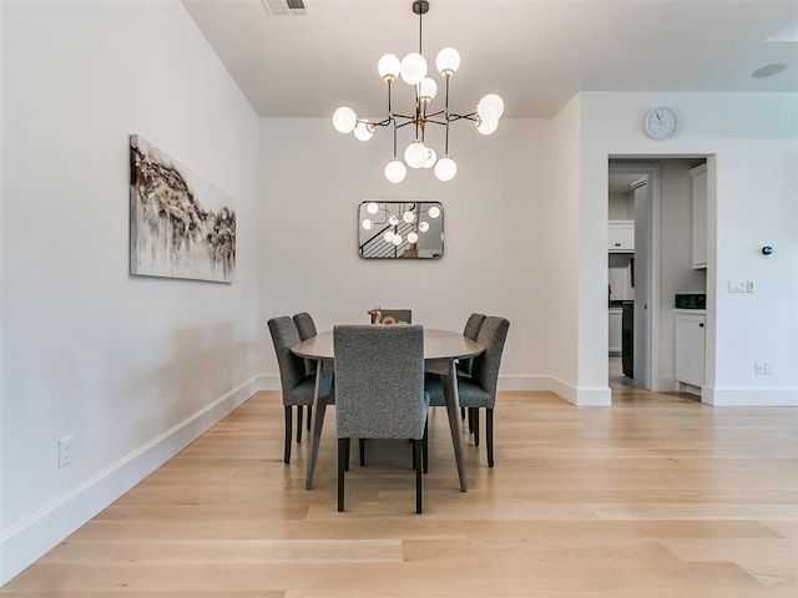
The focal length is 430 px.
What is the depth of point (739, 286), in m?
3.977
